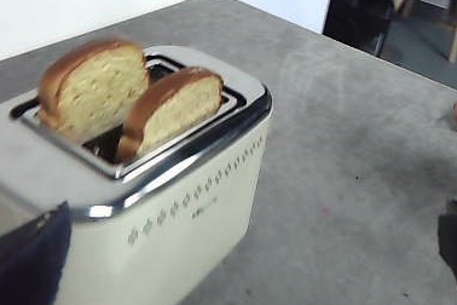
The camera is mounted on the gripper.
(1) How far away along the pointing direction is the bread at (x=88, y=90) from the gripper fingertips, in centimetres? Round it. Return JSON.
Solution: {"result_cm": 30}
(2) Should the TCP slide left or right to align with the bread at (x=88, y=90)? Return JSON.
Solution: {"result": "left"}
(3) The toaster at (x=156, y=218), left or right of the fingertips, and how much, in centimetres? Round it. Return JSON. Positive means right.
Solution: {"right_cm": -7}
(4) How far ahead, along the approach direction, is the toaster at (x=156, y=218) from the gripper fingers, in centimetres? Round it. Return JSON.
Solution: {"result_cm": 23}
